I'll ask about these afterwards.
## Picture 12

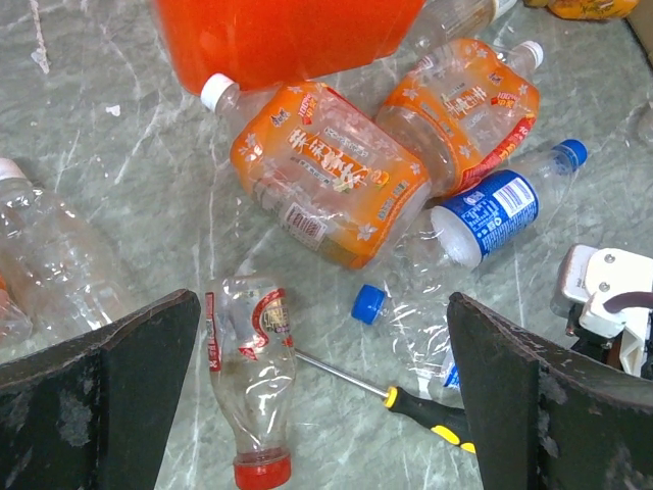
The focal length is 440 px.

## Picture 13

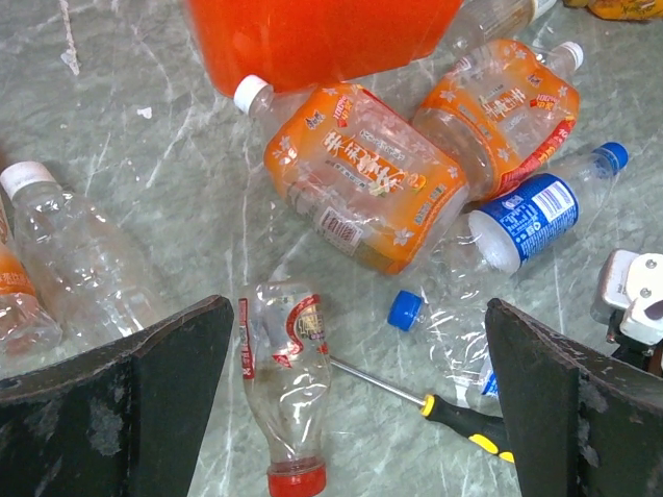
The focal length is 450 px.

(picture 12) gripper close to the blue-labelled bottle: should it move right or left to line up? right
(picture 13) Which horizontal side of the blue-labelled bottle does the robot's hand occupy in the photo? left
